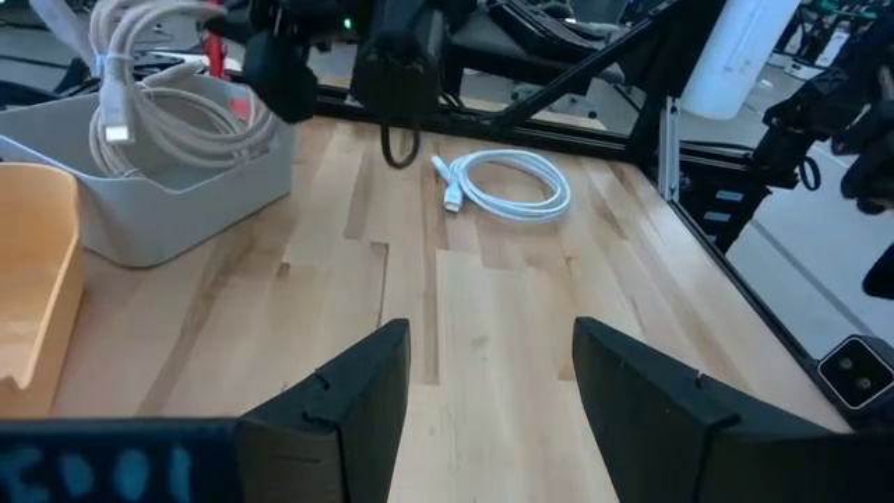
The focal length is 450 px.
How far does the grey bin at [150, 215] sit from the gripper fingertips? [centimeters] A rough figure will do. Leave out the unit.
31
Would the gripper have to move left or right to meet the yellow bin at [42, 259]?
left
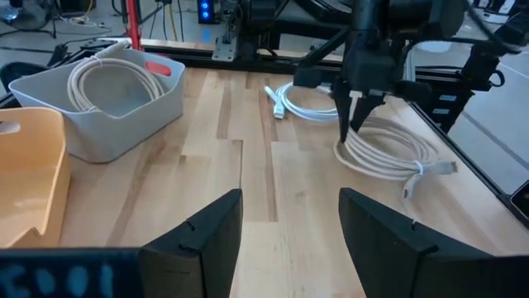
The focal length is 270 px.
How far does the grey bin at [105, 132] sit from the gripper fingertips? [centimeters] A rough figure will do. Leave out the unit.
30
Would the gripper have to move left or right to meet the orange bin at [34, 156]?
left
